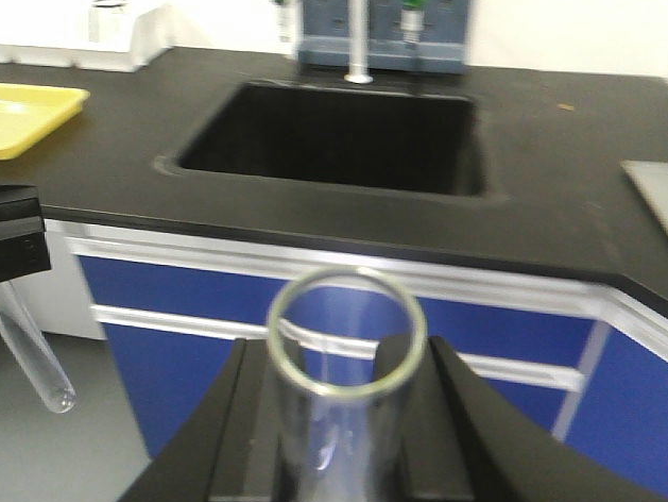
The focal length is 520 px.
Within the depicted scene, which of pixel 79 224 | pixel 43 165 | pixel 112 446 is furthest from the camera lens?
pixel 112 446

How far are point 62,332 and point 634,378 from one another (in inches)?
53.63

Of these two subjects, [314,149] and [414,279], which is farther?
[314,149]

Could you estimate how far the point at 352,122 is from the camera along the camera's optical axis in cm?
113.1

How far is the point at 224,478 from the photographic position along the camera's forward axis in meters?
0.080

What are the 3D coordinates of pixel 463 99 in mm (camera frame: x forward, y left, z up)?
(1072, -266, 311)

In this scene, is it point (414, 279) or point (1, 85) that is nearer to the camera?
point (414, 279)

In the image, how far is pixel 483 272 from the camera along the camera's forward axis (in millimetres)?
701

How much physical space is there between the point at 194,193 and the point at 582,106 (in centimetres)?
79.0

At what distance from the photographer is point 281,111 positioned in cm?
114.5

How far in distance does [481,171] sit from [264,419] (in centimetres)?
82.2

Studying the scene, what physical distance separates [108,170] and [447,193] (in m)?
0.680

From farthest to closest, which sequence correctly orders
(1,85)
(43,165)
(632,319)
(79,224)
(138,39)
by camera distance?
(138,39), (1,85), (43,165), (79,224), (632,319)

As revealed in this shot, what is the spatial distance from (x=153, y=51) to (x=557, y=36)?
0.937 metres

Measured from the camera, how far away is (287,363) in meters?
0.096

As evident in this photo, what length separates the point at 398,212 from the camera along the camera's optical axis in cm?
74.9

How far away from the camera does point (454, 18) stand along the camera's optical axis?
1.155 meters

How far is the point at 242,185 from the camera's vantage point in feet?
2.606

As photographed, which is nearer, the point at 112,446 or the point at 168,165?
the point at 168,165

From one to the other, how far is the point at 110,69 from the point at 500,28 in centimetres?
88.3

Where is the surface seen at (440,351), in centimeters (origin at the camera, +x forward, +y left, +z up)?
(11.3, -2.3, -2.1)

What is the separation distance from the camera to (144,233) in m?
0.747

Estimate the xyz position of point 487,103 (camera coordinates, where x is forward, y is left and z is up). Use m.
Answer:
(1.074, -0.316, 0.302)
